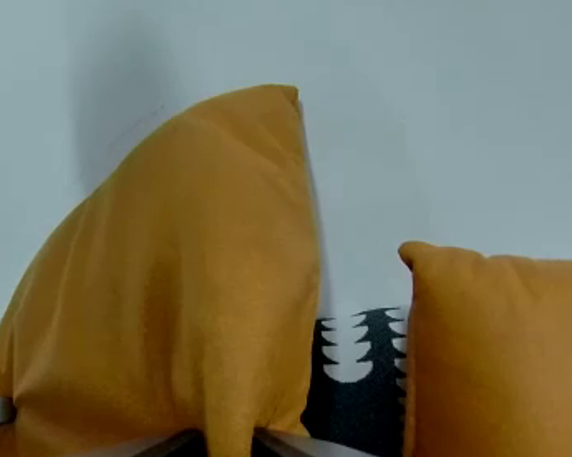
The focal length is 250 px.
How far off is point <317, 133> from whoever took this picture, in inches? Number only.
9.8

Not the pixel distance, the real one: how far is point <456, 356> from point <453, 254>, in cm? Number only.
6.5

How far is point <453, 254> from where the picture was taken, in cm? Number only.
16.0

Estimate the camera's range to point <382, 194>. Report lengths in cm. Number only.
24.5

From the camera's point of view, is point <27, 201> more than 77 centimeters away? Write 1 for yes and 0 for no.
0

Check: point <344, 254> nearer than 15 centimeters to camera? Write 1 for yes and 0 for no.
0

